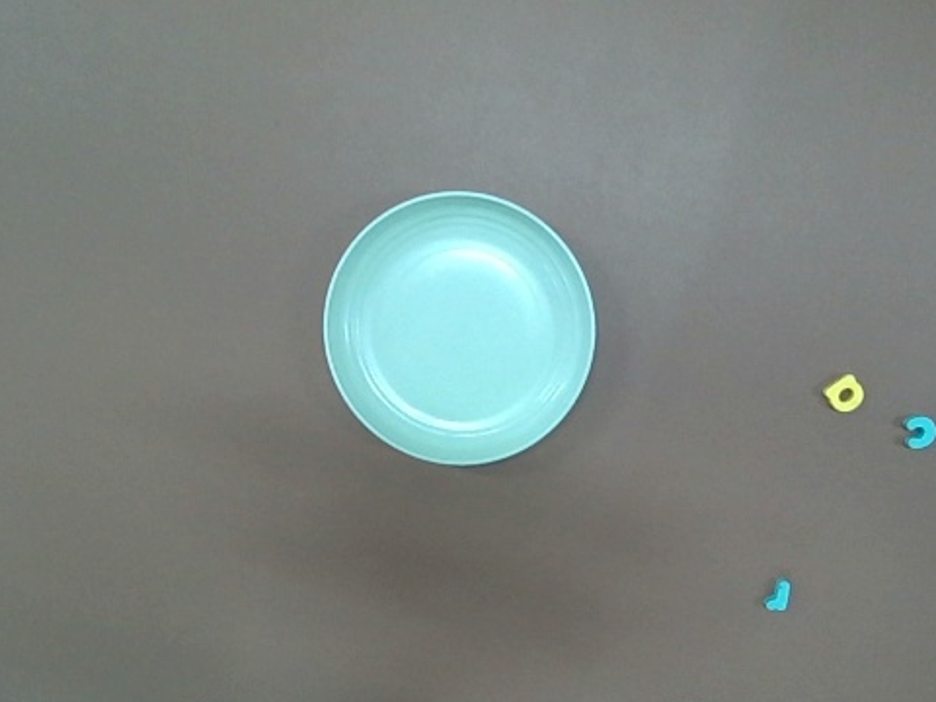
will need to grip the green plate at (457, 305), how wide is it 197 mm
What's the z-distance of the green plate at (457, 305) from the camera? 563 mm
